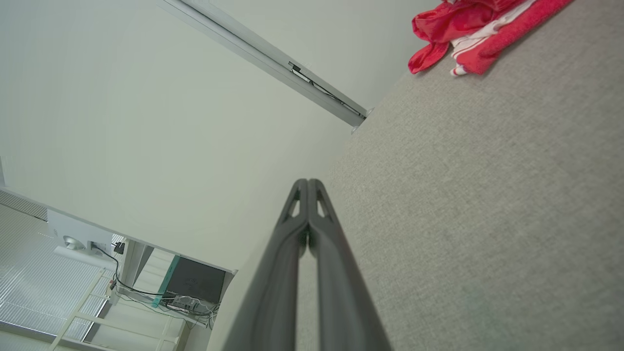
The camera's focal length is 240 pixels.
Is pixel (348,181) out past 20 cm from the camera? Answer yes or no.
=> yes
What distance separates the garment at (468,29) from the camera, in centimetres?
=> 24.5
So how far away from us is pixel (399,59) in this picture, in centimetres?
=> 61.6
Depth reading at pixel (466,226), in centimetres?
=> 16.9
